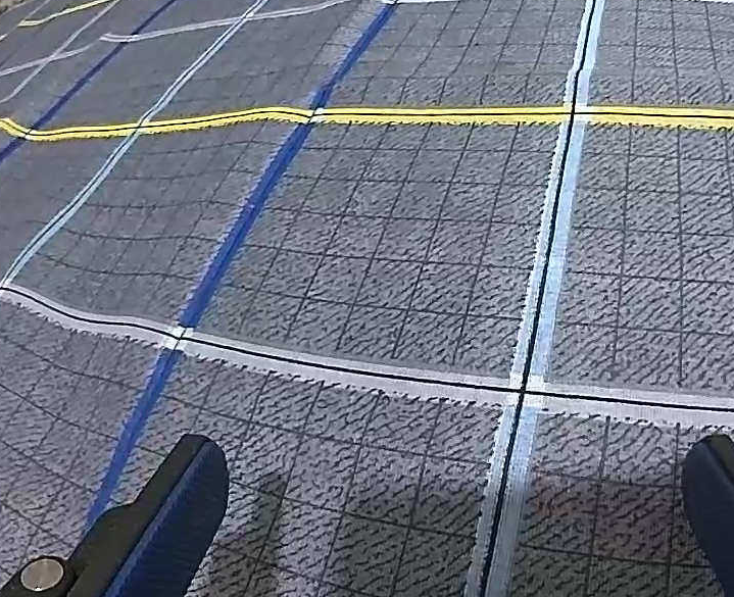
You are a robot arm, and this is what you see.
[request] Work out how far the surface at (36, 503) is from the surface at (81, 419). [centimetres]
[reply] 3.0cm
[request] please estimate depth for the surface at (232, 596)
[centimetres]
[reply] It's about 12.9cm away.
[request] depth from camera for the surface at (81, 419)
[centimetres]
[reply] It's about 17.7cm away.
[request] Which is closer: the surface at (729, 21), the surface at (36, 503)?
[reply] Looks like the surface at (36, 503).
[request] What's the range from the camera to the surface at (198, 425), in centimetres?
[reply] Roughly 16.3cm.
[request] Estimate the distance between the camera and the surface at (128, 387). [centimetres]
[reply] Around 18.0cm.
